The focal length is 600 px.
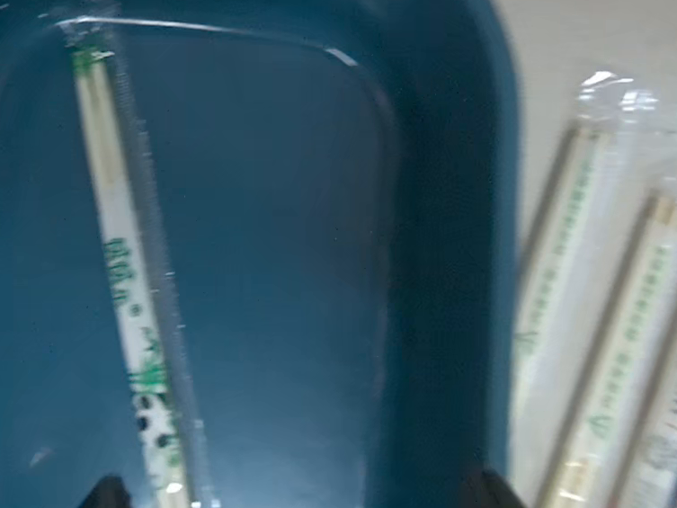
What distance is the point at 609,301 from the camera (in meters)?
0.205

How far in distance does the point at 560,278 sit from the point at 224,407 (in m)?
0.114

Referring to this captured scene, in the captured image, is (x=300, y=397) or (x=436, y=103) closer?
(x=436, y=103)

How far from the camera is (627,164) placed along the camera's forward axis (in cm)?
20.3

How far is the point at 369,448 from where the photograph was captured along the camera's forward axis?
19.6 centimetres

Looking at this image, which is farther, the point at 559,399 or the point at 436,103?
the point at 559,399

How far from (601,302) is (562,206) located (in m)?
0.032

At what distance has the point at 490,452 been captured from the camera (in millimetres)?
137

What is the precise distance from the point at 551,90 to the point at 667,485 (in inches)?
4.84

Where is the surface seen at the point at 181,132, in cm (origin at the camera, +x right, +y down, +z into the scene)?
(-5.1, -3.7, 18.8)

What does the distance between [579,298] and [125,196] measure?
149 millimetres

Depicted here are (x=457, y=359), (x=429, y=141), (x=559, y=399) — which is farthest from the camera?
(x=559, y=399)

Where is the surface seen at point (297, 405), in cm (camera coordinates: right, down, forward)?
(-1.4, 4.2, 19.5)

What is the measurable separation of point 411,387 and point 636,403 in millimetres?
77

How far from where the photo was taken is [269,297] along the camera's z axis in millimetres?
193

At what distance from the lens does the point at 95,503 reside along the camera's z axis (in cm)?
8.6

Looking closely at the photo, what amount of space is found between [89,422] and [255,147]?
9.4 centimetres

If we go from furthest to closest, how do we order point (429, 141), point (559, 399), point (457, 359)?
1. point (559, 399)
2. point (429, 141)
3. point (457, 359)

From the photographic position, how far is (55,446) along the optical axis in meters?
0.189

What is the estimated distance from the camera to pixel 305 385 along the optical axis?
0.639ft

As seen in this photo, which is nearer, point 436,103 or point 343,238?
point 436,103

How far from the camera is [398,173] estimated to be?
0.629 ft

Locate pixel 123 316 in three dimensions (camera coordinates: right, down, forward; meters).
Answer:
(-0.067, 0.017, 0.189)
